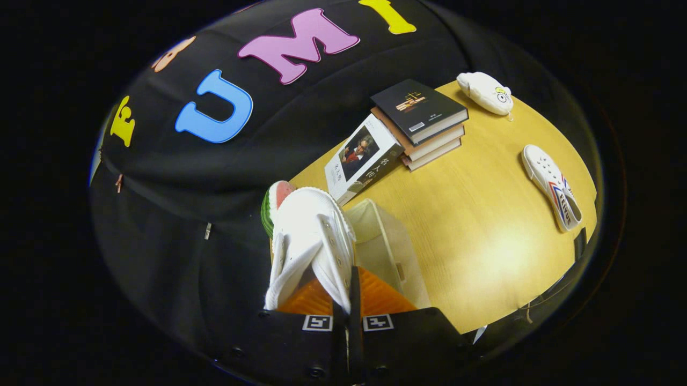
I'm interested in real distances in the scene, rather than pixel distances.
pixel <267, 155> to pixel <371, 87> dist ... 56 cm
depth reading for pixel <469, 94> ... 33 cm
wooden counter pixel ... <483, 225>
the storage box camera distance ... 24 cm
